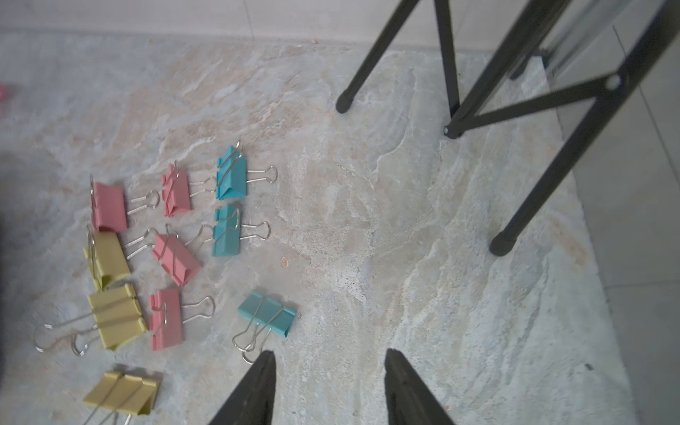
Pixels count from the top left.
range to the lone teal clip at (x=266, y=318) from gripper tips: 148mm
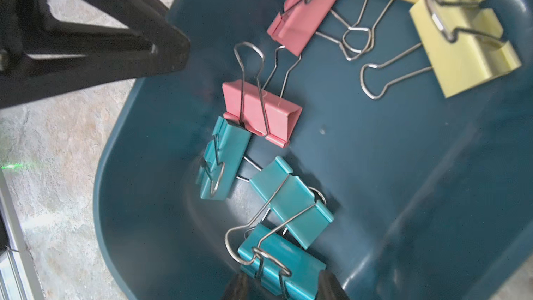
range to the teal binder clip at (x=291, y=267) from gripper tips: 52mm
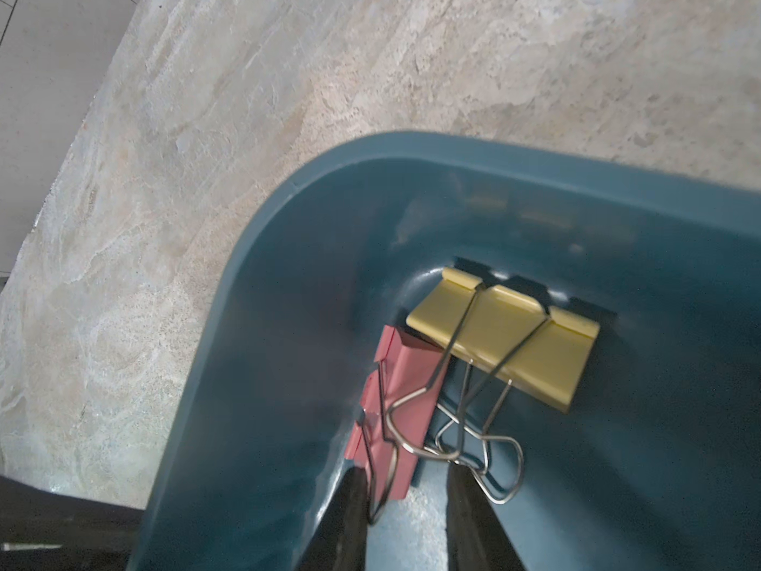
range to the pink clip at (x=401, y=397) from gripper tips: 27mm
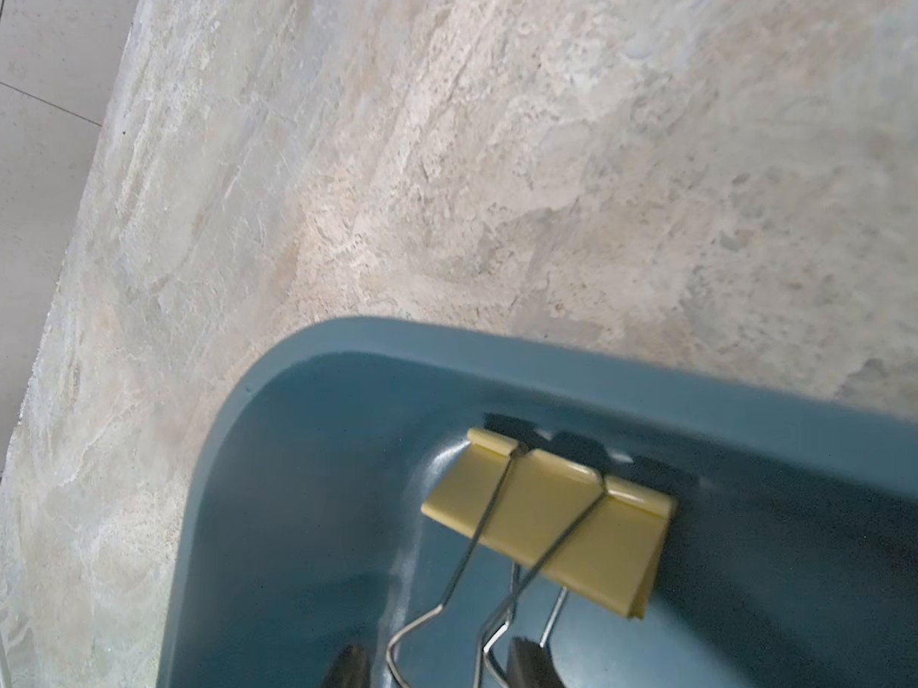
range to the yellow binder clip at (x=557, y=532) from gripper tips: 35mm
